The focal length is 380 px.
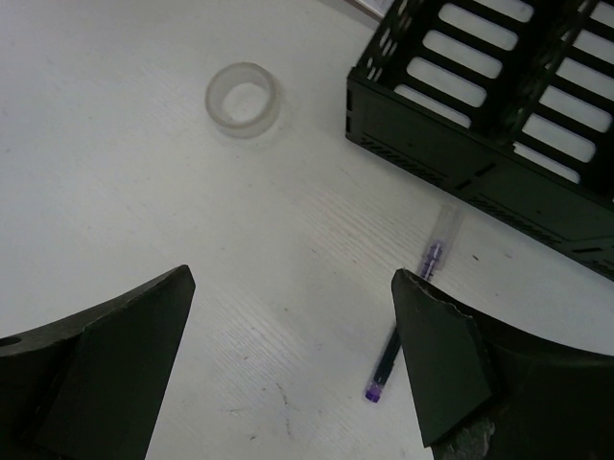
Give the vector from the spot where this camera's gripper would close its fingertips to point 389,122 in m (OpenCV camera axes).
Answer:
(0.052, -0.080, 0.059)

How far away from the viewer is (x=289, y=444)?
255 millimetres

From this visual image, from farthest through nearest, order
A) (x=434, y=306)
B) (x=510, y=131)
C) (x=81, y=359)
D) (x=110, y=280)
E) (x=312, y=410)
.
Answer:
(x=110, y=280)
(x=312, y=410)
(x=510, y=131)
(x=434, y=306)
(x=81, y=359)

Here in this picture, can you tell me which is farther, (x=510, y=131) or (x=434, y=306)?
(x=510, y=131)

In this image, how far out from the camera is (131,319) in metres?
0.099

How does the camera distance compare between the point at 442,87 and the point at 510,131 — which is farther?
the point at 442,87

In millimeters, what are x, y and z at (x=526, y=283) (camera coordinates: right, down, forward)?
(147, 32, 250)

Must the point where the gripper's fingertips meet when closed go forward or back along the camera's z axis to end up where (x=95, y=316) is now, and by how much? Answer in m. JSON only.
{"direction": "back", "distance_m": 0.056}

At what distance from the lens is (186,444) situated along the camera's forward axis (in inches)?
10.26

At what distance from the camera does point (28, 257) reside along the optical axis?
0.284 meters

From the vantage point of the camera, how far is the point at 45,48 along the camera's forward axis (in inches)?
11.76

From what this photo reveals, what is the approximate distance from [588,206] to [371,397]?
0.167 metres

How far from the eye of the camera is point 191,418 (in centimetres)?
26.2

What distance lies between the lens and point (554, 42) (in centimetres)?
25.1

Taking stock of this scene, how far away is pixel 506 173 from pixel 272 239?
152 mm

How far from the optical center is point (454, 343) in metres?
0.090

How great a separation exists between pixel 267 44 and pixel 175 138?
9.9 cm

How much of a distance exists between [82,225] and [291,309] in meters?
0.171

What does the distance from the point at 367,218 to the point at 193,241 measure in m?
0.127

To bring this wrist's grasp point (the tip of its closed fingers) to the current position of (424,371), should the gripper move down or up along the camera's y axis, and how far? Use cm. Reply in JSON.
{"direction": "down", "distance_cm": 2.4}

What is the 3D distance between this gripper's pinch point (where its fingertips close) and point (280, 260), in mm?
118

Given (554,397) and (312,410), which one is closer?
(554,397)

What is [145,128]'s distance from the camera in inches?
11.22

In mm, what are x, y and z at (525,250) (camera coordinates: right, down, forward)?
(147, 10, 252)

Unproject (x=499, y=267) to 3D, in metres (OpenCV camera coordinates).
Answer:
(0.130, 0.022, 0.253)

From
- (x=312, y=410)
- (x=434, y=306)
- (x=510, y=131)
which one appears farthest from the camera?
(x=312, y=410)

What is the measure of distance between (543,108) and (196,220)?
25.7 cm
